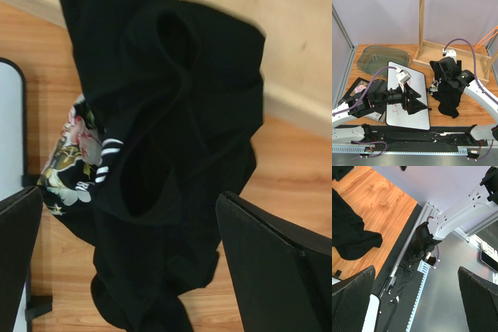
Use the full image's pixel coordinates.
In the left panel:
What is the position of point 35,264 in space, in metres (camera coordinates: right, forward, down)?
(-0.159, 0.343, 0.120)

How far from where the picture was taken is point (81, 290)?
0.35 m

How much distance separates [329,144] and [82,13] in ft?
1.16

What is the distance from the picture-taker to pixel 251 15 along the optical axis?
0.40 m

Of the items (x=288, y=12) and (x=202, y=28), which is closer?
(x=202, y=28)

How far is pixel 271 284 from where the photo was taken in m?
0.10

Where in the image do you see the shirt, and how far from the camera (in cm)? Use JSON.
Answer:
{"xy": [171, 138], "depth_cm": 28.4}

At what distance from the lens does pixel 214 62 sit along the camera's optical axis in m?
0.29

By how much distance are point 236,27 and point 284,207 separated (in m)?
0.24

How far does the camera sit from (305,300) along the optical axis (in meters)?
0.08

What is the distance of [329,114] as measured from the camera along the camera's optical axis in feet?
1.20

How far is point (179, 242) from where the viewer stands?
0.32 m

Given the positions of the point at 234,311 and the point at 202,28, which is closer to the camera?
the point at 202,28

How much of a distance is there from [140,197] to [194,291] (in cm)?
19.0

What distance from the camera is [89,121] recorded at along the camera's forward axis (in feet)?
0.99

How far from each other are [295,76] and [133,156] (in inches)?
10.79

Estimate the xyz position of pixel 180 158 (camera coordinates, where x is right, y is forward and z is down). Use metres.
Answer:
(0.013, 0.286, -0.007)

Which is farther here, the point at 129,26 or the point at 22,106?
the point at 22,106
